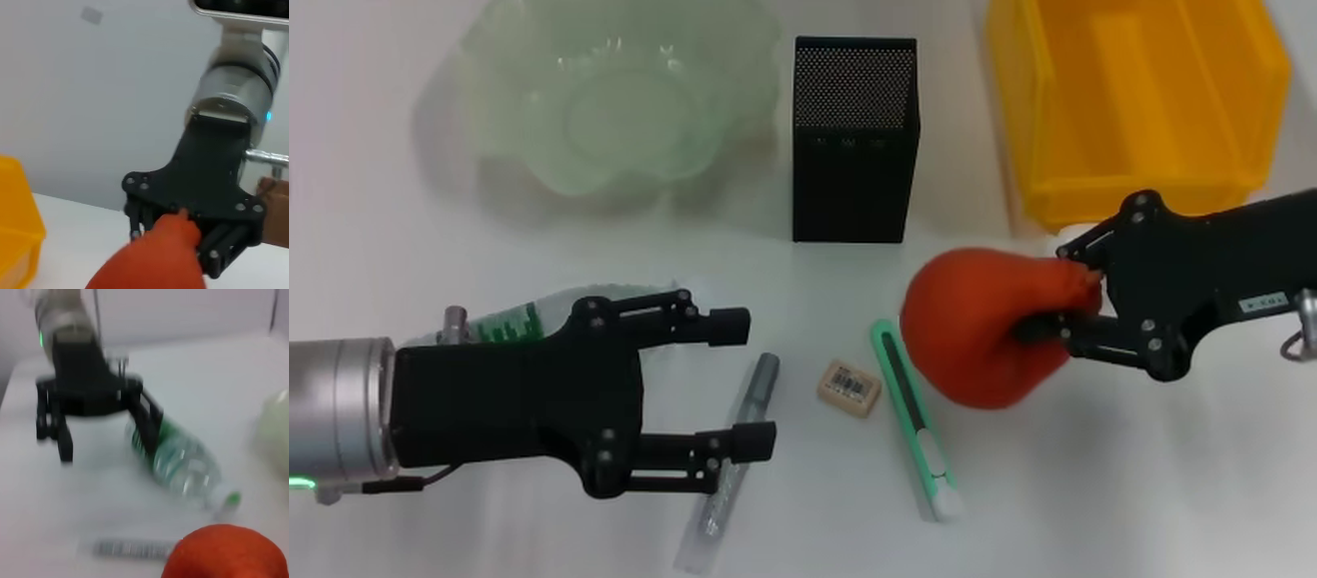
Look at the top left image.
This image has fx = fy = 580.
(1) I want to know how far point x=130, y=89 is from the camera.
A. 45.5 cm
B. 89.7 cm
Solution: B.
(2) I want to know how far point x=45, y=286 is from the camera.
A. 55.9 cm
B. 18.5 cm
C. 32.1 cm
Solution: A.
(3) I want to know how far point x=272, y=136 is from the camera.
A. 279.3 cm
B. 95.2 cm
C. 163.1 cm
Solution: A.
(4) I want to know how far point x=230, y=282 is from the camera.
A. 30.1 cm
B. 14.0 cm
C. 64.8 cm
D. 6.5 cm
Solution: C.
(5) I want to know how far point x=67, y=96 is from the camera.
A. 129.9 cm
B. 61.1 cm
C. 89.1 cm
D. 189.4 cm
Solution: C.
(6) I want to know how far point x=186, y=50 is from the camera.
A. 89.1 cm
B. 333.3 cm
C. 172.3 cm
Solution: A.
